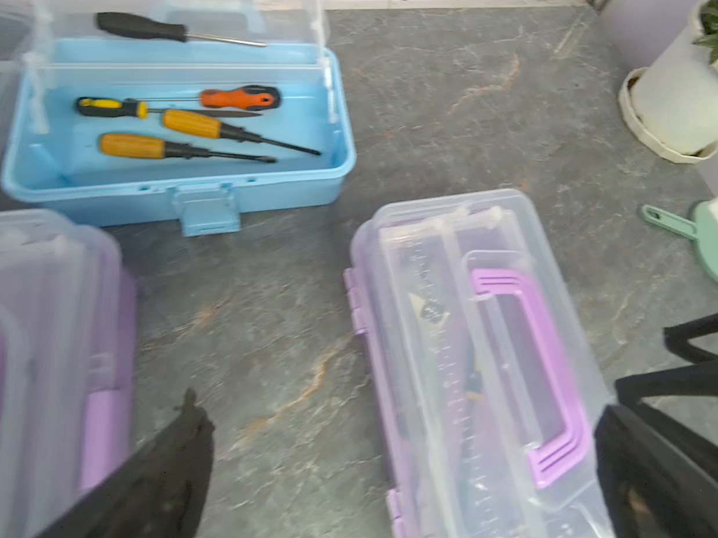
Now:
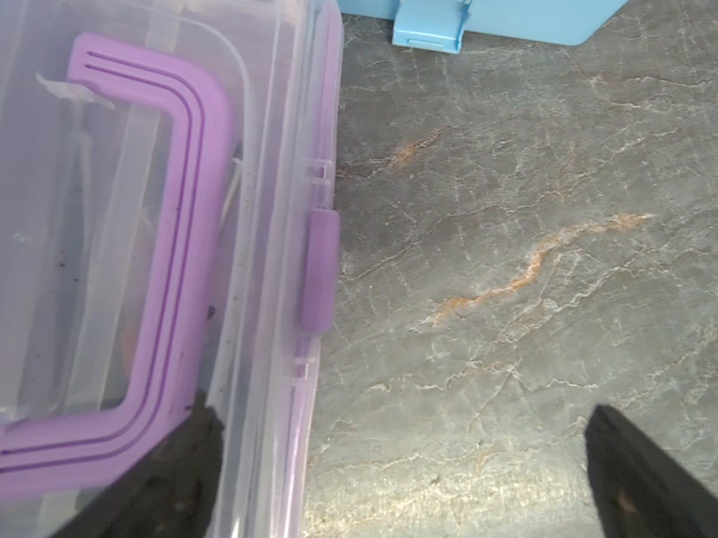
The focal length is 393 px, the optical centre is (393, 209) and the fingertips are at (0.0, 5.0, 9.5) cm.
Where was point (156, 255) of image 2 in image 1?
out of view
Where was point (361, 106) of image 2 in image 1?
[165, 288]
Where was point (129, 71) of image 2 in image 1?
out of view
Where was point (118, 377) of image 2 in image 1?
out of view
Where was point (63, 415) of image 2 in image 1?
out of view
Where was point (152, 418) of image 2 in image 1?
out of view
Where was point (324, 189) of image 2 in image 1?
[103, 375]
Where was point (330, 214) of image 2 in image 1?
[105, 395]
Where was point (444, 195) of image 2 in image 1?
[240, 339]
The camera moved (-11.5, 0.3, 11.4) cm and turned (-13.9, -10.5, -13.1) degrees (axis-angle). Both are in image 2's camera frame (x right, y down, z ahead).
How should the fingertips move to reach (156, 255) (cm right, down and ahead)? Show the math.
Same point in image 1: out of view, so can't triangulate
Depth ≈ 12.2 cm
Right of the camera = (x − centre x) × depth ÷ focal length = (156 − 393) × 12.2 ÷ 393 = -7.4 cm
Down from the camera = (y − centre y) × depth ÷ focal length = (255 − 209) × 12.2 ÷ 393 = 1.4 cm
Offset = (right, down, depth) − fingertips = (-7.4, 1.4, 12.2) − (0.0, 5.0, 9.5) = (-7.4, -3.6, 2.7) cm
If I closed now, would that point be between the fingertips? no
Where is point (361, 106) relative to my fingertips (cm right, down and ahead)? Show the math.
Same point in image 1: (165, 288)
Lens distortion: small
Corrected for the turn = (165, 288) rotated by (13.9, 10.5, 13.1) degrees = (253, 149)
Shift in x = 253 − 361 = -108 px
Pixels from centre = 253 − 393 = -140 px
Depth = (focal length × move right − pixels from centre × move ahead) ÷ shift = (393 × (-11.5) − (-140) × 11.4) ÷ (-108) = (-4519.5 − (-1596)) ÷ (-108) = -2923.5 ÷ (-108) = 27.1 cm
Right of the camera ≈ -2.1 cm
Down from the camera ≈ -6.6 cm
Offset = (right, down, depth) − fingertips = (-2.1, -6.6, 27.1) − (0.0, 5.0, 9.5) = (-2.1, -11.6, 17.6) cm
If I closed now, would that point be between the fingertips? no
